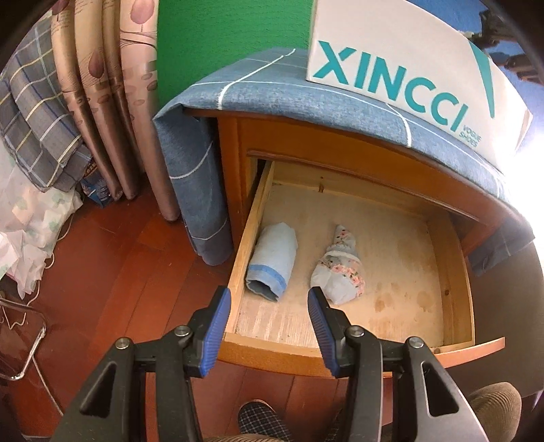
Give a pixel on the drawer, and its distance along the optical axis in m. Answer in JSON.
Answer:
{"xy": [391, 245], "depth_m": 0.322}

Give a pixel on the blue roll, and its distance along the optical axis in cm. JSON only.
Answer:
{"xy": [272, 262], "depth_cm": 24.1}

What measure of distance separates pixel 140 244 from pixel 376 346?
26.86 inches

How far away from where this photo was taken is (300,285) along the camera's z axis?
0.913 ft

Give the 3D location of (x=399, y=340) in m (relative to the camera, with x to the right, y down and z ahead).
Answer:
(0.192, 0.155, 0.233)

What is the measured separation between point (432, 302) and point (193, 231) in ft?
1.33

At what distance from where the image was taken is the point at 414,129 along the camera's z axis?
0.11 meters

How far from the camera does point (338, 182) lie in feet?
1.15

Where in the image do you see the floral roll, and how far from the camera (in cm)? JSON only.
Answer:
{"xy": [340, 272], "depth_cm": 25.3}

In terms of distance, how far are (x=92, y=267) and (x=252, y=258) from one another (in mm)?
639

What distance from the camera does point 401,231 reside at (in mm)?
341

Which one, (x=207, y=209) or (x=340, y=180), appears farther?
(x=340, y=180)

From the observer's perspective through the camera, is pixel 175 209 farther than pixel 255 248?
Yes

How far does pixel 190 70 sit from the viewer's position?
0.45 m

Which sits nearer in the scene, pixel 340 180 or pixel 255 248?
pixel 255 248

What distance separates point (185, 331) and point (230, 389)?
1.482 feet

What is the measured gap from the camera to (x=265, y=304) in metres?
0.26

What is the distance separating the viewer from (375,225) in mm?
343

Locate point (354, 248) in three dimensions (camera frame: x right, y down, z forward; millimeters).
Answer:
(135, 22, 308)

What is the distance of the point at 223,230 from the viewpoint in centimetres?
31.5
